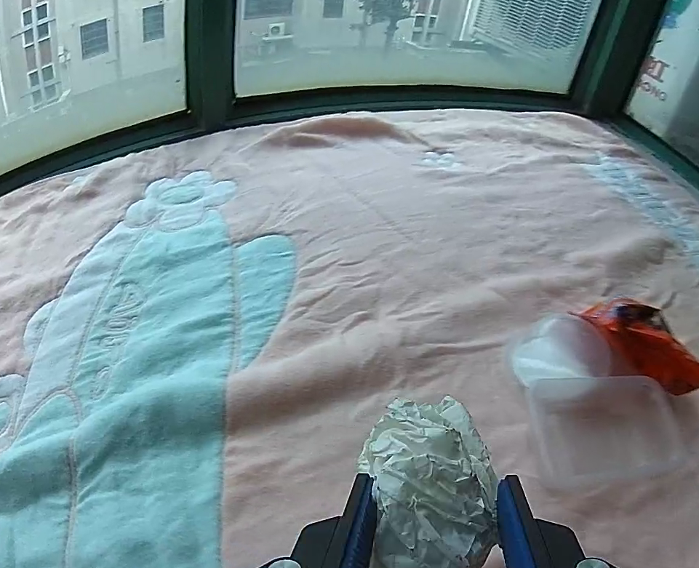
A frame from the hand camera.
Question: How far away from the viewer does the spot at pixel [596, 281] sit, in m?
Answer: approx. 0.313 m

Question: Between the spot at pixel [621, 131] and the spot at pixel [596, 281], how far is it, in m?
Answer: approx. 0.506 m

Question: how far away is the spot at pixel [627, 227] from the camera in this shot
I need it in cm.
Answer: approx. 38.5 cm

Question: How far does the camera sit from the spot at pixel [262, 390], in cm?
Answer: approx. 22.7 cm

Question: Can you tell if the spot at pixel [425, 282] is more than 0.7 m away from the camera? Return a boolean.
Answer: false

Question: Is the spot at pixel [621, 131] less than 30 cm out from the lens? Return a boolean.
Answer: false

